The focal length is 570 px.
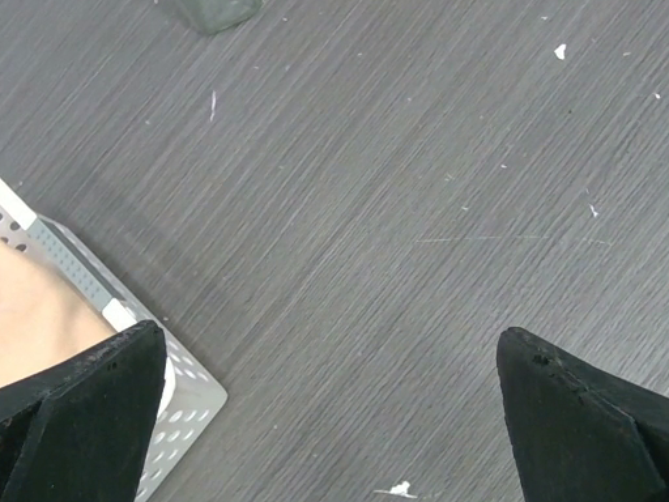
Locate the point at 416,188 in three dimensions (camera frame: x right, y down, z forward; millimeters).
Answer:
(51, -39, 355)

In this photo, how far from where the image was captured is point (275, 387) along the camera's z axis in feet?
1.140

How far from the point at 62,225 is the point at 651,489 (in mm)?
441

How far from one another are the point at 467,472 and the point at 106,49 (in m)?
0.421

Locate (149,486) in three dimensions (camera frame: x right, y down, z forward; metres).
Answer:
(-0.113, 0.144, 0.341)

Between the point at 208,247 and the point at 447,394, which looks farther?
the point at 208,247

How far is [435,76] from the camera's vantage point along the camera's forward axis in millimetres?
372

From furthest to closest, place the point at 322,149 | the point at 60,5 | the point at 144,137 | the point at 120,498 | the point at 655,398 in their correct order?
1. the point at 60,5
2. the point at 144,137
3. the point at 322,149
4. the point at 120,498
5. the point at 655,398

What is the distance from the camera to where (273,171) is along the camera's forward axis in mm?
389

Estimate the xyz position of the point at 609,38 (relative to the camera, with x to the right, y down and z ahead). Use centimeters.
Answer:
(16.8, -12.9, 34.4)

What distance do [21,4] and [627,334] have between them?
561mm

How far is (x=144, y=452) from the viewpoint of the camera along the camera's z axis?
132mm

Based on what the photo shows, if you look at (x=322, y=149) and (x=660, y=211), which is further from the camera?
(x=322, y=149)

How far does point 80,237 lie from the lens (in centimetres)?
42.4

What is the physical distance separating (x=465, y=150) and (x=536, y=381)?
256 millimetres

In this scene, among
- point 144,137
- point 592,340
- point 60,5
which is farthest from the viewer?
point 60,5

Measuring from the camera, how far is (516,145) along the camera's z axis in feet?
1.126

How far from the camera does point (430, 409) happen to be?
1.039 feet

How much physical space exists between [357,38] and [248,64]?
0.083 m

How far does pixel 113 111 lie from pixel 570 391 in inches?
17.03

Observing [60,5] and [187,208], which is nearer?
[187,208]

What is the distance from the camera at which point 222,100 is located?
1.373 feet

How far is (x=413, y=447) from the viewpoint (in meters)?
0.314
